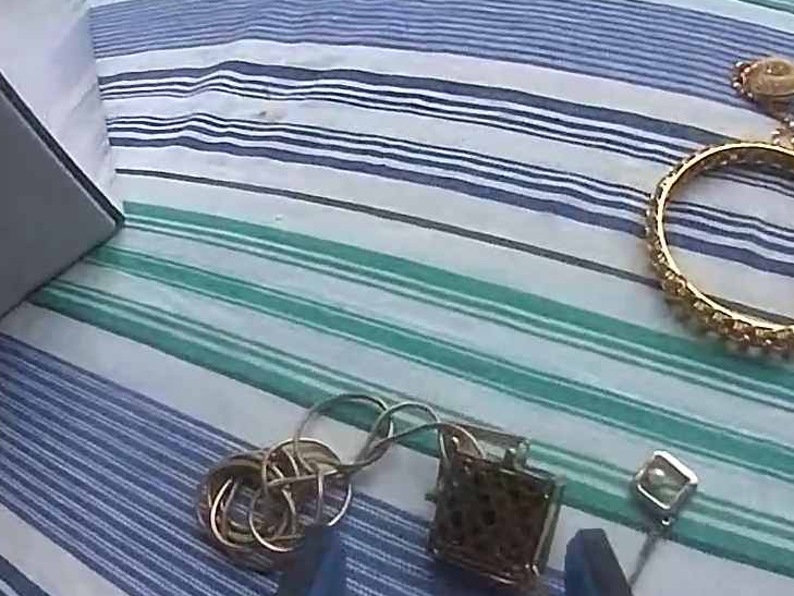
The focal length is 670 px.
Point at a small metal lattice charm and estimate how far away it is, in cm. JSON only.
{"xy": [495, 509], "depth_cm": 14.0}
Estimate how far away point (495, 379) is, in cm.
16.4
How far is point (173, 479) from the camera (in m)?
0.170
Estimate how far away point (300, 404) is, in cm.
17.2
